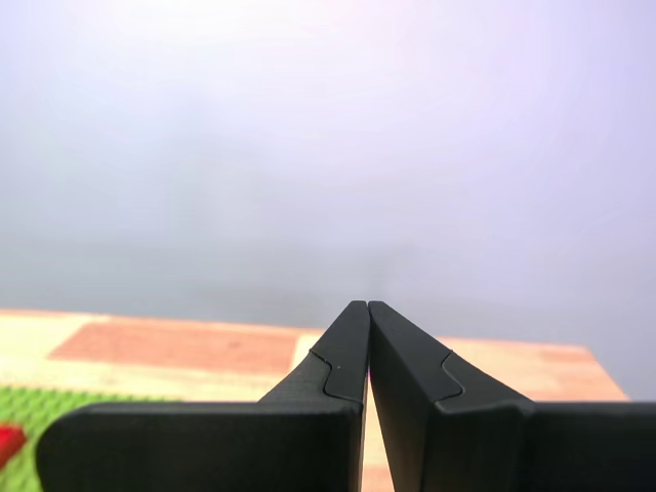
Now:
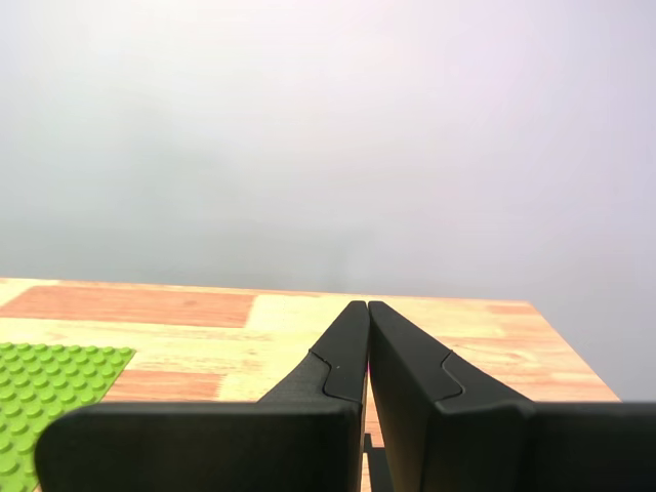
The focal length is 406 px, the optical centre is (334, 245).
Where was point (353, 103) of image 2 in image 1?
[393, 123]
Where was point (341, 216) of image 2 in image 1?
[381, 237]
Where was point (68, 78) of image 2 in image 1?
[117, 107]
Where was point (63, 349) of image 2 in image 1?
[115, 396]
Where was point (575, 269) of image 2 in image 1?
[631, 291]
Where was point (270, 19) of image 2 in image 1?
[309, 43]
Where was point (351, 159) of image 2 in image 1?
[391, 180]
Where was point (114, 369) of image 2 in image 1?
hidden
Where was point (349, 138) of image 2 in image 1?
[389, 159]
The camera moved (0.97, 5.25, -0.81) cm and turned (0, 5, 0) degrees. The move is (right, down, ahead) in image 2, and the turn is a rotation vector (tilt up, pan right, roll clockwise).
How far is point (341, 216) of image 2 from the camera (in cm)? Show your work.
Same point in image 1: (381, 237)
Lens distortion: small
Corrected for the turn = (381, 237) rotated by (0, -5, 0) degrees = (345, 237)
Disparity in y = 237 - 216 = 21 px
Pixels from centre = 237 - 245 = -8 px
Depth = (focal length * move down - pixels from centre * move ahead) / disparity = (406 * 5.25 - (-8) * (-0.81)) / 21 = (2131.5 - 6.48) / 21 = 2125.02 / 21 = 101.2 cm
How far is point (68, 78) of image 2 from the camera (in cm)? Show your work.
Same point in image 1: (117, 107)
Lens distortion: small
Corrected for the turn = (117, 107) rotated by (0, -5, 0) degrees = (69, 100)
Disparity in y = 100 - 78 = 22 px
Pixels from centre = 100 - 245 = -145 px
Depth = (focal length * move down - pixels from centre * move ahead) / disparity = (406 * 5.25 - (-145) * (-0.81)) / 22 = (2131.5 - 117.45) / 22 = 2014.05 / 22 = 91.5 cm
